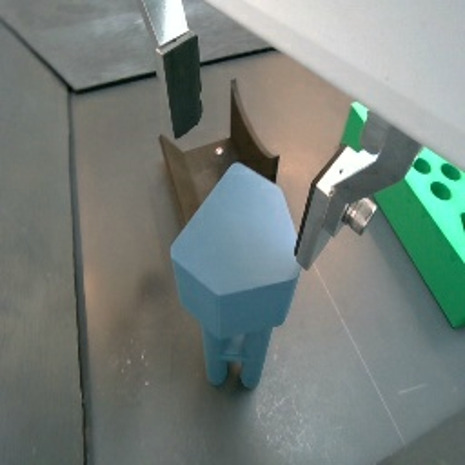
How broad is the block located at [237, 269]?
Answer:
62 millimeters
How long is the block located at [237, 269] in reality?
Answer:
148 millimeters
